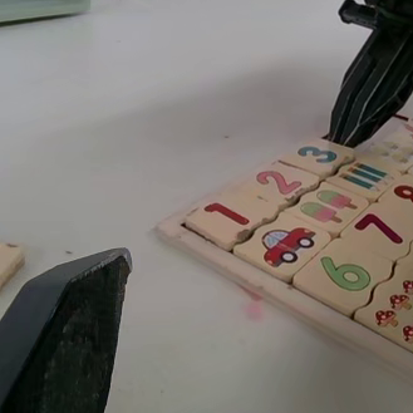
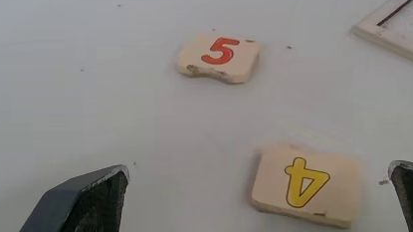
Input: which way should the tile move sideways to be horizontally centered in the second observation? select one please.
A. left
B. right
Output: A
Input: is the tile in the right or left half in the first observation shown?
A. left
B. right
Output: B
